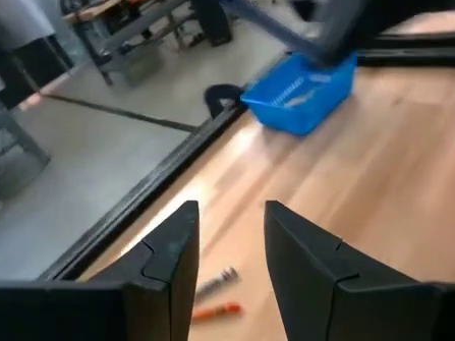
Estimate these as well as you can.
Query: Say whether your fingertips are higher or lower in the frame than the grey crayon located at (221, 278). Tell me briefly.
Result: The fingertips are higher in the frame.
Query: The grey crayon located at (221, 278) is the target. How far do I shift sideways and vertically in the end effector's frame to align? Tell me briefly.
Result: The gripper should go 0.007 m right and 0.181 m down.
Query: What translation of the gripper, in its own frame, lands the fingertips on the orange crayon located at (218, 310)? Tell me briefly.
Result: Go 0.003 m right, 0.193 m down and 0.156 m forward.
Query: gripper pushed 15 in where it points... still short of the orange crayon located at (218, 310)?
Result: no
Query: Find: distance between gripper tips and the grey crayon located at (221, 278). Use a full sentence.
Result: From the fingertips, the distance to the grey crayon located at (221, 278) comes to 0.262 m.
